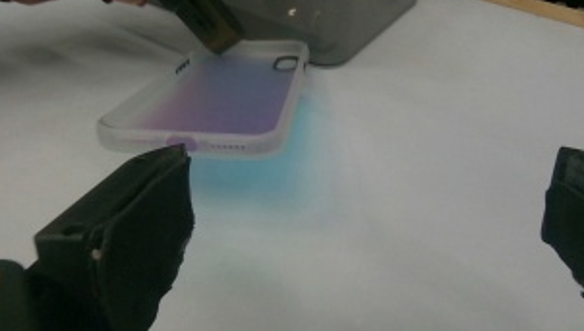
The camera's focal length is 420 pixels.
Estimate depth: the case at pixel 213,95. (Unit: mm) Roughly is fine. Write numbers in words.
Two hundred thirty-six millimetres

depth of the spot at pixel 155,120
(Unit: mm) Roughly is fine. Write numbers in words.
Two hundred fifteen millimetres

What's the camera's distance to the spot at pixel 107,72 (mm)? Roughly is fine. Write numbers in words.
Two hundred ninety millimetres

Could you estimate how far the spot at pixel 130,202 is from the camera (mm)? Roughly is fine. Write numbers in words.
Seventy-one millimetres

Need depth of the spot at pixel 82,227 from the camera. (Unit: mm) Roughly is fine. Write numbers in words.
Sixty-three millimetres

